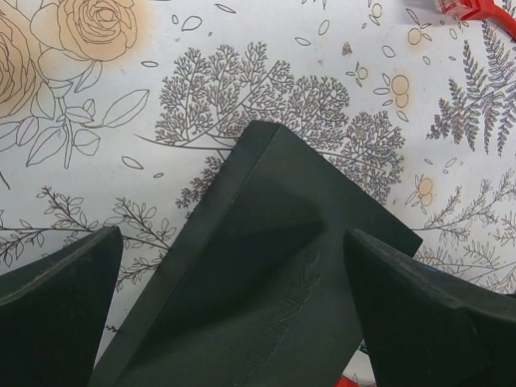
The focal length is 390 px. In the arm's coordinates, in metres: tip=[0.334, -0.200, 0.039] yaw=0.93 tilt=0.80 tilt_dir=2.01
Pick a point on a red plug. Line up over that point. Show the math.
Red plug: at (467, 2)
Where the gripper would land: (231, 237)
Offset right in the picture ~ 0.112 m
Offset up in the picture ~ 0.094 m
Picture right, in the arm's axes = (cos(yaw), sin(yaw)) = (cos(0.93), sin(0.93)) = (0.598, 0.802)
Picture up, in the arm's axes = (-sin(yaw), cos(yaw)) = (-0.802, 0.598)
Move = offset right * picture right + offset up * picture up = 0.112 * (0.598, 0.802) + 0.094 * (-0.802, 0.598) = (-0.008, 0.146) m
Goal = tip + move = (0.334, -0.200) + (-0.008, 0.146) = (0.326, -0.054) m
Distance to move = sqrt((-0.008)**2 + 0.146**2) = 0.146 m
Lined up to begin with (within 0.02 m)? 0.146 >= 0.02, so no
